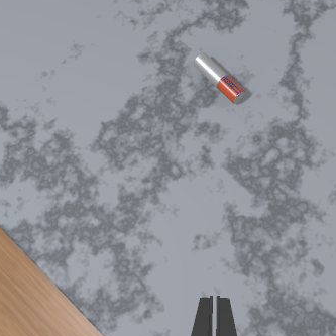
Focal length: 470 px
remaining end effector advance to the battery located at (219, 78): 11.6 inches.
